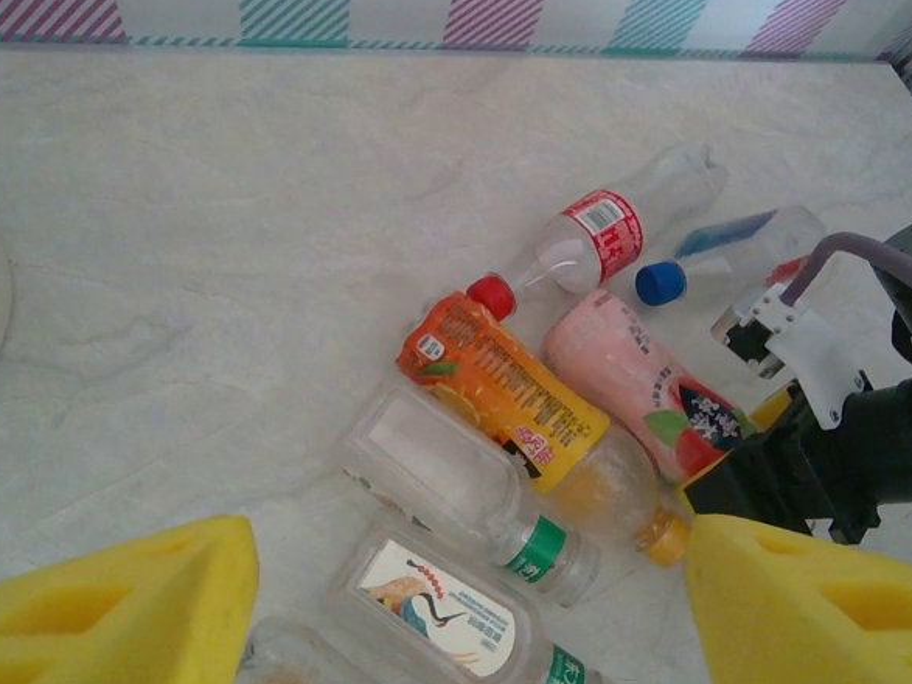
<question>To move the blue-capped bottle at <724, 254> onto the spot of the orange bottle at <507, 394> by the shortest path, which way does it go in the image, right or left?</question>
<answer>Left</answer>
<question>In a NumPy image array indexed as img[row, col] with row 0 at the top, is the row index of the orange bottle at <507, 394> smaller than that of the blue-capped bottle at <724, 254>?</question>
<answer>No</answer>
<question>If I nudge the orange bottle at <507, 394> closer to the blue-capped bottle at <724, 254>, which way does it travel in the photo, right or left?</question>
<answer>Right</answer>
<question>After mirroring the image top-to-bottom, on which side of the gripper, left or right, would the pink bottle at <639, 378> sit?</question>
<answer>Right</answer>
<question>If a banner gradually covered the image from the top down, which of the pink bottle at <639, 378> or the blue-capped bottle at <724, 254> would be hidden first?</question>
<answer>The blue-capped bottle</answer>
